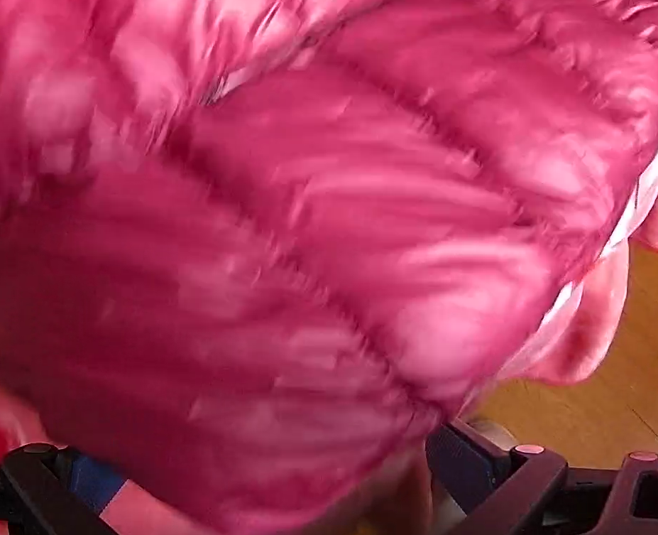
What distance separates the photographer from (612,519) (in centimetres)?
6.2

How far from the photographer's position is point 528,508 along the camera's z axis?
0.233ft

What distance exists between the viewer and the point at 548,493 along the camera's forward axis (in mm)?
76

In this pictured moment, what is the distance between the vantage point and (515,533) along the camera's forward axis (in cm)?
6.5

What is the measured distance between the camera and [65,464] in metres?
0.086

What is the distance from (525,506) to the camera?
71 millimetres

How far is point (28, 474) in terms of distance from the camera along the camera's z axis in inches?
2.86
